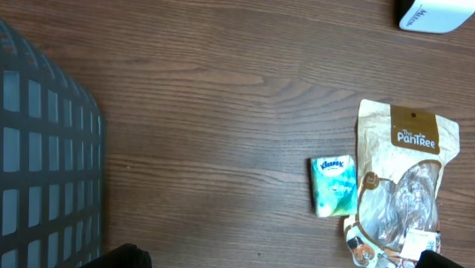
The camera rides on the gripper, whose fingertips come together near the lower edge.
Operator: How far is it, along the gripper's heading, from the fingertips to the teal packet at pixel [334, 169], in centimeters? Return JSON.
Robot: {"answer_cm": 24.8}
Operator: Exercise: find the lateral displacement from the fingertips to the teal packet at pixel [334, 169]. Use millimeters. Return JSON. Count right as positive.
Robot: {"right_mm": 68}
